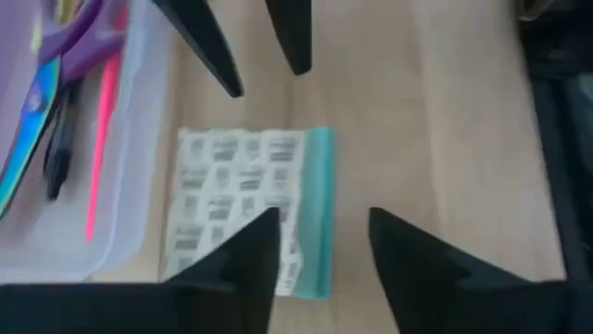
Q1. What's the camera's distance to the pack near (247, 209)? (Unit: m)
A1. 0.152 m

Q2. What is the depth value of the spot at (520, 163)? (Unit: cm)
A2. 12.8 cm

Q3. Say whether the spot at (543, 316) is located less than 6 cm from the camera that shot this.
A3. Yes

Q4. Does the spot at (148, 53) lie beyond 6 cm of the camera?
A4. Yes

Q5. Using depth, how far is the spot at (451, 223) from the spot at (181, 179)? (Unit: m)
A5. 0.137 m

